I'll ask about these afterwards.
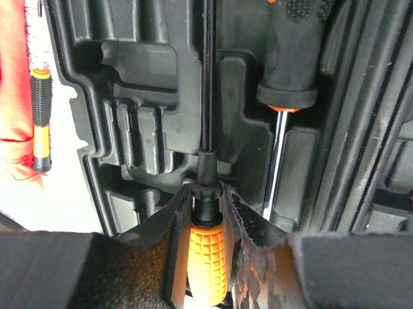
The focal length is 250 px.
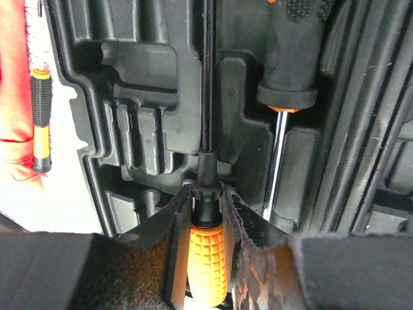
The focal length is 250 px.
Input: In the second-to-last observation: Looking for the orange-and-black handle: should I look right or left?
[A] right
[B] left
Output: B
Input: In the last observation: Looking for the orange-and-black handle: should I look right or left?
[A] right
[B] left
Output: B
